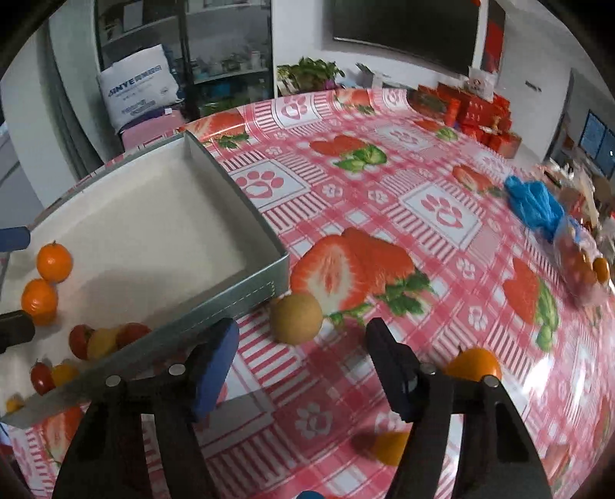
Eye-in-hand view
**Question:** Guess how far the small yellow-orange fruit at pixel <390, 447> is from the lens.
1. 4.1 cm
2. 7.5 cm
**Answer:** 2

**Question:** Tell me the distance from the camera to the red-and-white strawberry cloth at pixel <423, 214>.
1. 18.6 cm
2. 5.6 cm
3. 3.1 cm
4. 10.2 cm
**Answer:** 1

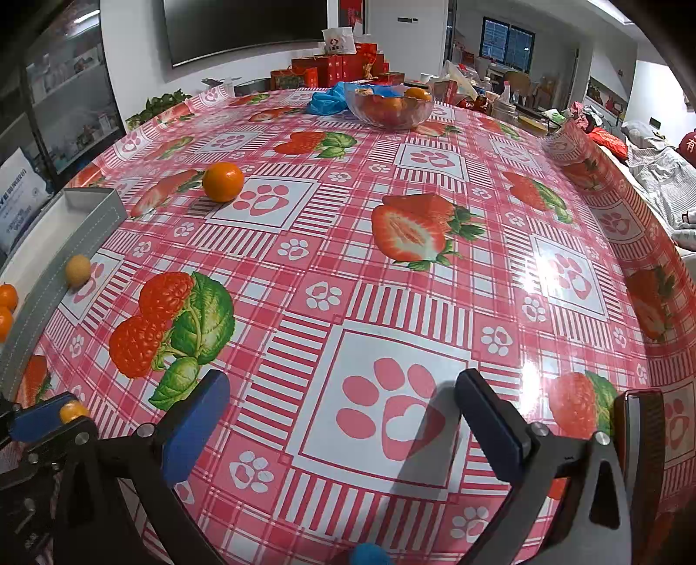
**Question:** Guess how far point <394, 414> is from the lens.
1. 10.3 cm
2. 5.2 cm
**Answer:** 1

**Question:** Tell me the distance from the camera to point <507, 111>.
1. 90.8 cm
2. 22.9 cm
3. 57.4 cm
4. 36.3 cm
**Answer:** 3

